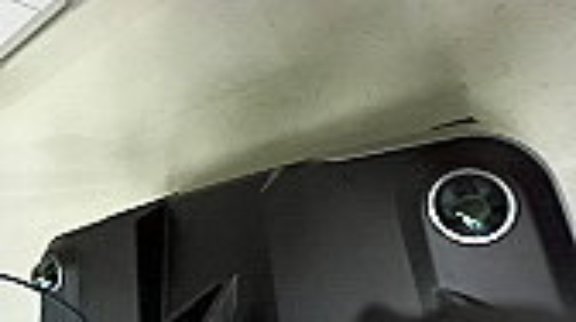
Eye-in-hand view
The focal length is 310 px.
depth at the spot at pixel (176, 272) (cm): 40.2
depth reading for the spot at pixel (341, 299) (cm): 26.2
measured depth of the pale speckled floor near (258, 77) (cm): 62.7
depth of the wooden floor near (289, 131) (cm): Not in view.
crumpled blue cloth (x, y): Not in view.
